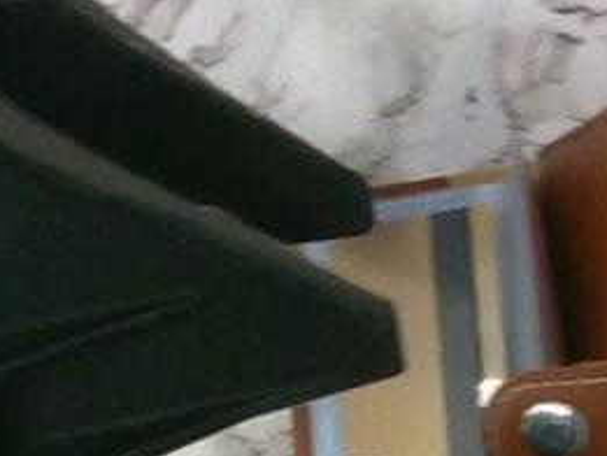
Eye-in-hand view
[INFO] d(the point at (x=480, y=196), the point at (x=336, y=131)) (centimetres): 6.5
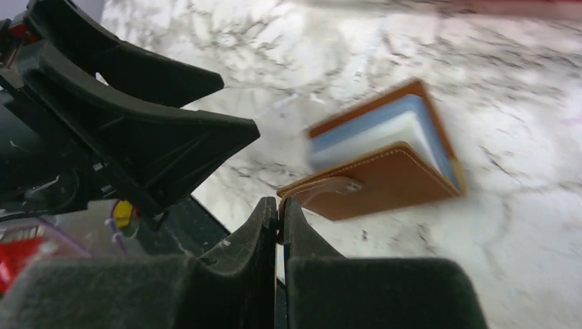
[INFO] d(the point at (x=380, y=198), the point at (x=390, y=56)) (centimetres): 11.5
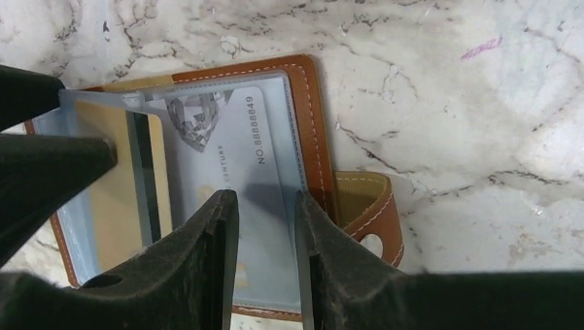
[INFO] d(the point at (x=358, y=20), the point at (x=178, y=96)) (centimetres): 7.4
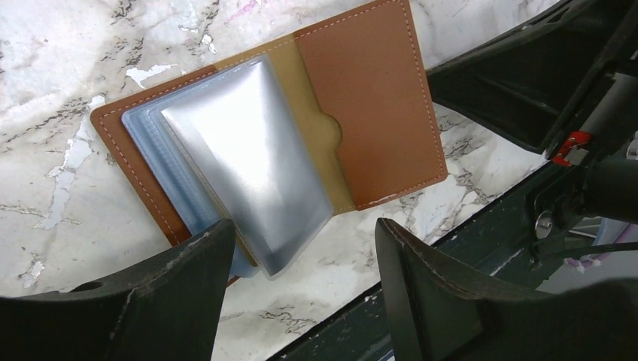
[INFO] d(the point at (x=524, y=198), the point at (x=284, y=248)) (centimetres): 25.5
